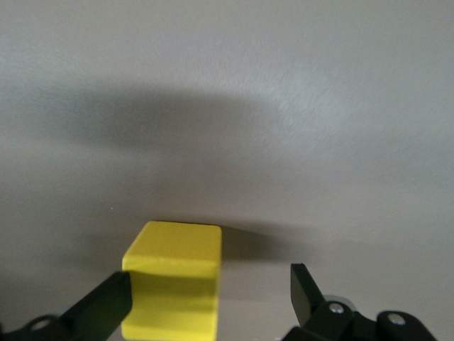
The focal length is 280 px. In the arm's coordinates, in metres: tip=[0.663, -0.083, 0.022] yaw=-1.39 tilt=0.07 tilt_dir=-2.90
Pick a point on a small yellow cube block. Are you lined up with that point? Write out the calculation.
Small yellow cube block: at (172, 278)
Where the gripper would land: (210, 271)
Offset right in the picture ≈ -0.018 m
Offset up in the picture ≈ 0.010 m (as if seen from straight overhead; perspective puts the point's pixel below the landing spot)
Picture right, in the arm's axes = (cos(yaw), sin(yaw)) = (cos(-1.39), sin(-1.39)) = (0.180, -0.984)
Picture up, in the arm's axes = (-sin(yaw), cos(yaw)) = (0.984, 0.180)
Move = offset right × picture right + offset up × picture up = -0.018 × (0.180, -0.984) + 0.010 × (0.984, 0.180) = (0.007, 0.020) m
Goal = tip + move = (0.663, -0.083) + (0.007, 0.020) = (0.670, -0.063) m
Length of the move = √(0.007² + 0.020²) = 0.021 m
Lined up (within 0.02 m)? 0.021 ≥ 0.02, so no
